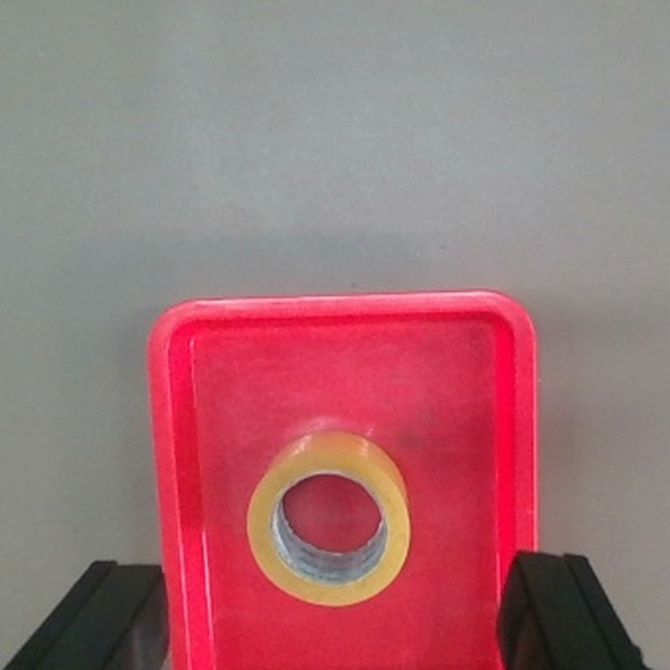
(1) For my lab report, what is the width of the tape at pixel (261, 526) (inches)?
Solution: 4.3 in
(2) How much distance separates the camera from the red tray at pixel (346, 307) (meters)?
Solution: 0.524 m
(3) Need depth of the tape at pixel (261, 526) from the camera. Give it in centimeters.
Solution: 52.0 cm
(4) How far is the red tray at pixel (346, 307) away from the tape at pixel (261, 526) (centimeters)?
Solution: 16.0 cm
